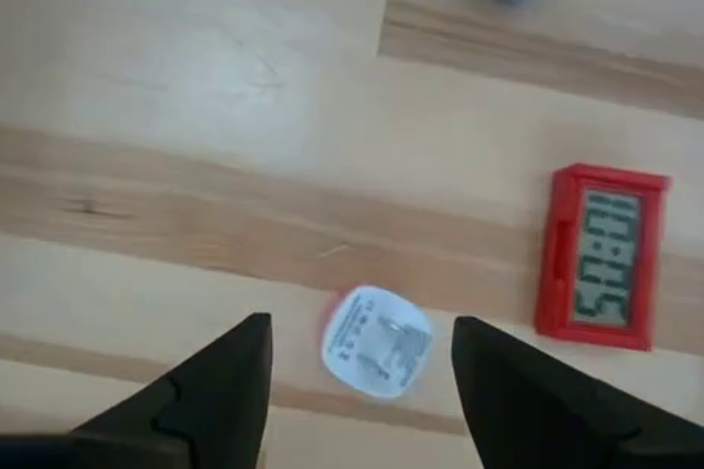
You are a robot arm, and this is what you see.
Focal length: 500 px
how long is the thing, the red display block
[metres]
0.062 m
